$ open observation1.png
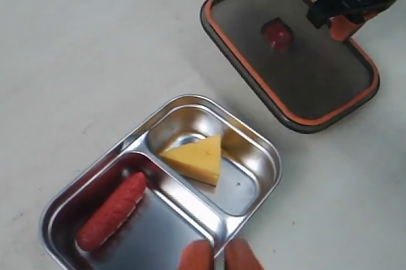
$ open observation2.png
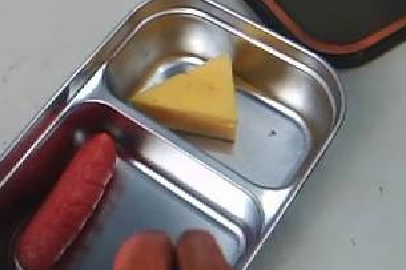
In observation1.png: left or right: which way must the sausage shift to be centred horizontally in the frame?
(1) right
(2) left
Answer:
1
